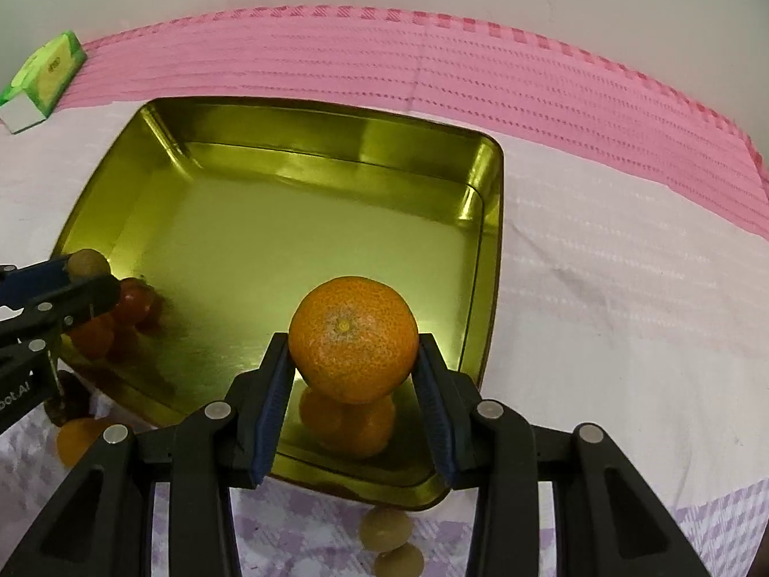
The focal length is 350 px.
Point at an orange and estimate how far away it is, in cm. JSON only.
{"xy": [352, 340], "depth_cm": 9.8}
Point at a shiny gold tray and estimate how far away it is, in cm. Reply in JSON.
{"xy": [237, 206], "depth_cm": 21.7}
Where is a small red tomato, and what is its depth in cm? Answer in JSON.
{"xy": [135, 302], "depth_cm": 17.2}
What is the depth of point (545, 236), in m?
0.194
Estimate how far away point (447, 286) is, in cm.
18.6
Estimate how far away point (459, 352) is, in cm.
17.0
